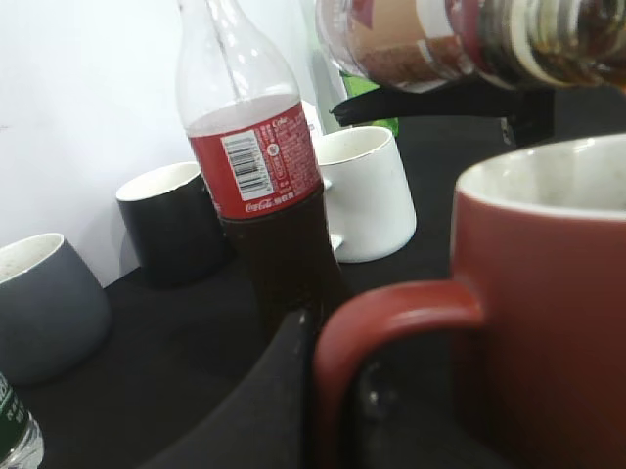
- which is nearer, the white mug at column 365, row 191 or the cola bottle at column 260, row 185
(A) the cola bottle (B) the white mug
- A
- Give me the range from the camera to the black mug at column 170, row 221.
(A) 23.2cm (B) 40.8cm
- B
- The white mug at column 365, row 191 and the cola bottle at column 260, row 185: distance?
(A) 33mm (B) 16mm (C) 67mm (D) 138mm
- D
